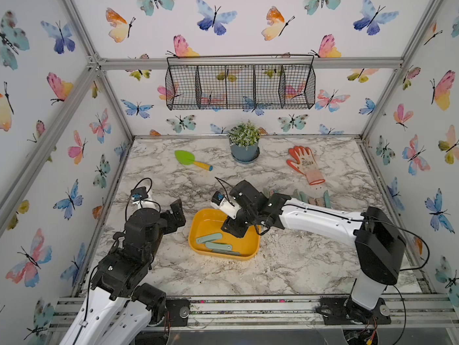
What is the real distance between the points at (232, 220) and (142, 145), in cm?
69.8
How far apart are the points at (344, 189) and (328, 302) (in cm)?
45.4
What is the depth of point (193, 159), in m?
1.14
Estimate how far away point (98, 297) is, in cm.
46.5
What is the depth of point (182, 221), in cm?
66.5
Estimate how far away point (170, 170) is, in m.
1.11
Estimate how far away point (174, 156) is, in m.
1.15
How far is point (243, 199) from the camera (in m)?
0.66
